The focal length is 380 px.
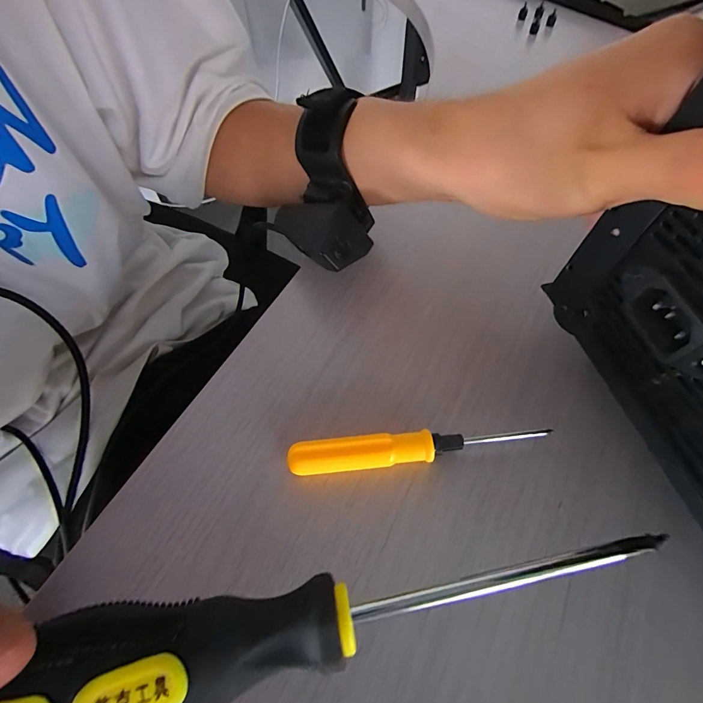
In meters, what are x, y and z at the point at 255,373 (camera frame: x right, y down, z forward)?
(-0.055, 0.013, 0.218)

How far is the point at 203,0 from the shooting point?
0.819 ft

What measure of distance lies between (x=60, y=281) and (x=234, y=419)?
174 mm

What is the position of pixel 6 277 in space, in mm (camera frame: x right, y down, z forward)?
(-231, -49, 256)

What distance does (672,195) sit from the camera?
12.2 centimetres

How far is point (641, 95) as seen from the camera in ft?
0.41

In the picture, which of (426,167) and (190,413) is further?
(190,413)

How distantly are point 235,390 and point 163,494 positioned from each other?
61 millimetres

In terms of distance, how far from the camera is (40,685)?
0.09 metres

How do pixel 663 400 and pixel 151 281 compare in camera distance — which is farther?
pixel 151 281

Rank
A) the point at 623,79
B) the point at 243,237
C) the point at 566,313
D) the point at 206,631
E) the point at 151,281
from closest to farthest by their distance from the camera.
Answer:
the point at 206,631 → the point at 623,79 → the point at 566,313 → the point at 151,281 → the point at 243,237

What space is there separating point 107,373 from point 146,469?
173 millimetres

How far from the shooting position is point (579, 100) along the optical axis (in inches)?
5.26

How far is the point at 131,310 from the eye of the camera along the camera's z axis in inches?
14.06

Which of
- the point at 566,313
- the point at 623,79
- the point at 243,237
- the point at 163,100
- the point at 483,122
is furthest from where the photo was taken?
the point at 243,237

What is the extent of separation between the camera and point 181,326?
370 mm

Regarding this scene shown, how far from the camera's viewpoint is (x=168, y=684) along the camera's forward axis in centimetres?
9.4

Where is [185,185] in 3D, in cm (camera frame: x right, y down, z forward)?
(-13.2, -13.2, 30.4)

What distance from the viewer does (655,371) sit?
0.15m

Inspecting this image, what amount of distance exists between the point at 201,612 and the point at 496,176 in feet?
0.59

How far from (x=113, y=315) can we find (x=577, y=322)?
1.197 feet

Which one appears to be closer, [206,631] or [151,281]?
[206,631]

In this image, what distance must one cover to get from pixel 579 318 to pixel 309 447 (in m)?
0.14
